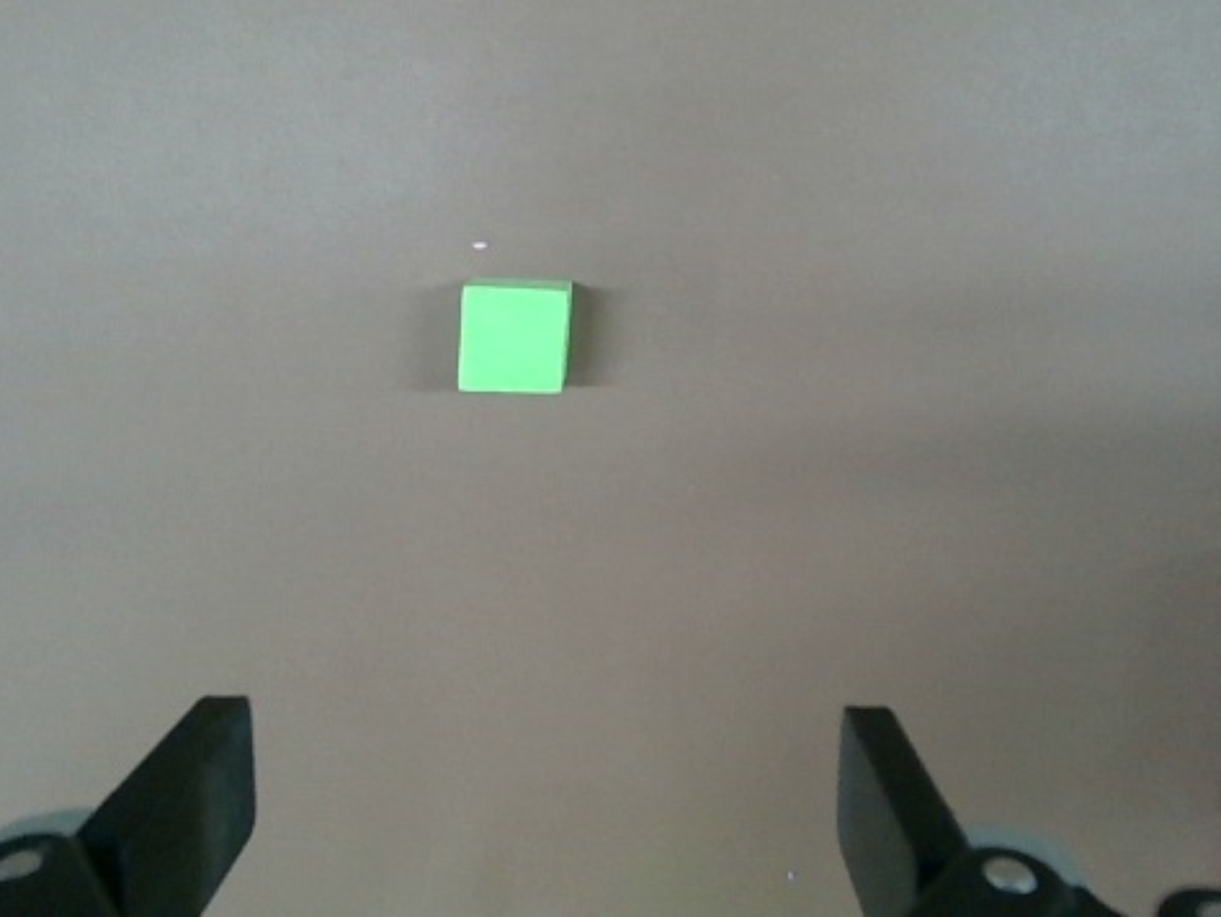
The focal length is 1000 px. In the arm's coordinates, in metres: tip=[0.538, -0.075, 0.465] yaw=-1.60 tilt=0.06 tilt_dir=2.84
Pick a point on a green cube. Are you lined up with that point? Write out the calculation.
Green cube: at (513, 318)
Spot straight below the gripper: (606, 371)
Offset right in the image ≈ -0.050 m
Offset up in the image ≈ 0.040 m
Image right, in the arm's axes = (cos(yaw), sin(yaw)) = (cos(-1.60), sin(-1.60)) = (-0.029, -1.000)
Image up, in the arm's axes = (-sin(yaw), cos(yaw)) = (1.000, -0.029)
Move = offset right × image right + offset up × image up = -0.050 × (-0.029, -1.000) + 0.040 × (1.000, -0.029) = (0.041, 0.049) m
Target = tip + move = (0.538, -0.075) + (0.041, 0.049) = (0.579, -0.026) m
Distance to move = √(0.041² + 0.049²) = 0.064 m
Lined up (within 0.02 m)? 0.064 ≥ 0.02, so no
